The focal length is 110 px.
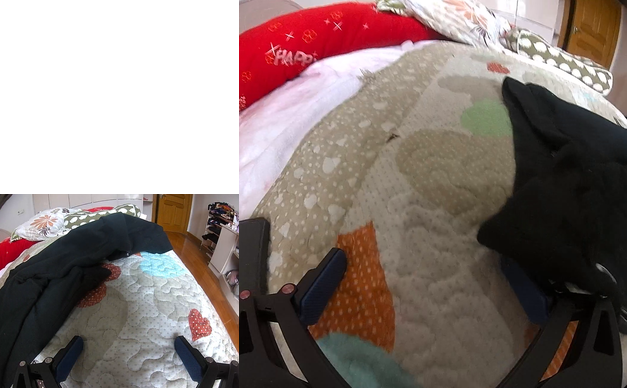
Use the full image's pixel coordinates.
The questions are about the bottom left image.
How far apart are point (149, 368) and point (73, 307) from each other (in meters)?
0.11

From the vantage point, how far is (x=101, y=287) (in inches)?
5.85

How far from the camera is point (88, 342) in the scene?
0.10m

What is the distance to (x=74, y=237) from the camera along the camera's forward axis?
0.16 meters

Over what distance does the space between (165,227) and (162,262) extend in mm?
2663

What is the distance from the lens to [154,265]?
0.18 metres

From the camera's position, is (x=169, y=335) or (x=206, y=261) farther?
(x=206, y=261)

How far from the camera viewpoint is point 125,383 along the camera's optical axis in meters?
0.07

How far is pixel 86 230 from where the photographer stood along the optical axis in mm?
149

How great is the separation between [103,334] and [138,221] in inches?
7.28

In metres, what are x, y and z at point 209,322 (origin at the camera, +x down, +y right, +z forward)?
(0.040, 0.126, 0.109)

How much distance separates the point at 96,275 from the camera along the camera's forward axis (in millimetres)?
150

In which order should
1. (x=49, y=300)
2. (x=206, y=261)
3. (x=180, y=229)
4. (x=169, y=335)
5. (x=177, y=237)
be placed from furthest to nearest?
(x=180, y=229)
(x=177, y=237)
(x=206, y=261)
(x=49, y=300)
(x=169, y=335)

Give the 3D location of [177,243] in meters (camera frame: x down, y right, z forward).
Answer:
(-0.917, 1.038, 1.685)

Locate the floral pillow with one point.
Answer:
(42,225)

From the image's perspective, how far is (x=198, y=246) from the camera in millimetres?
1661

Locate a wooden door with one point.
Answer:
(173, 206)

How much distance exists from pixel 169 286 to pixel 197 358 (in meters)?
0.11

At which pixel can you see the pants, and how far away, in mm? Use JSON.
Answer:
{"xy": [58, 268], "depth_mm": 148}

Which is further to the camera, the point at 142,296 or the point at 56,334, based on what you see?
the point at 142,296

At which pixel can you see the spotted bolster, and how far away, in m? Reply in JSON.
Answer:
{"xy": [99, 214], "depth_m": 0.460}
